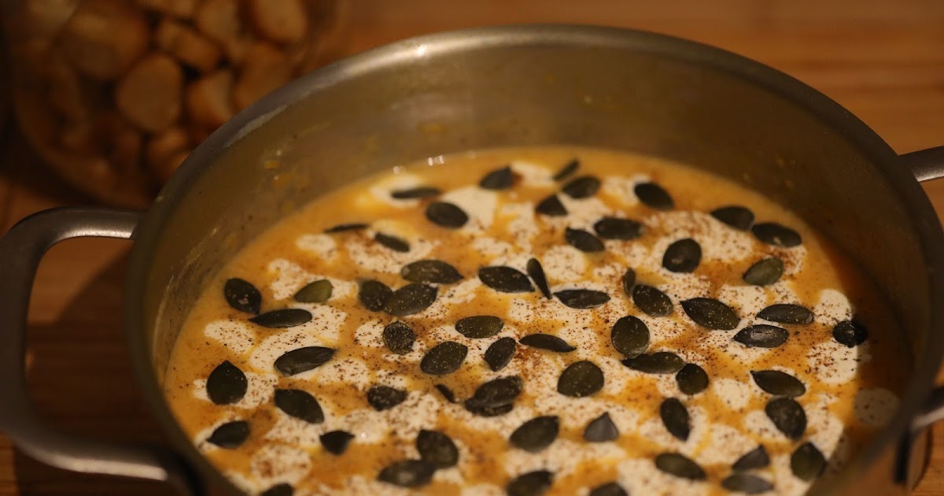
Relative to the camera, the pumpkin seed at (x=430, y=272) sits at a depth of 0.343 meters.
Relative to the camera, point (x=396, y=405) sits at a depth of 0.313 meters.
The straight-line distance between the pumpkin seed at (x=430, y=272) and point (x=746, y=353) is 0.068 meters.
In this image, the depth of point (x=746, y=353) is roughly 0.321 meters.
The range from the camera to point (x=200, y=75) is 0.368 meters.
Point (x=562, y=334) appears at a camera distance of 0.327 meters.
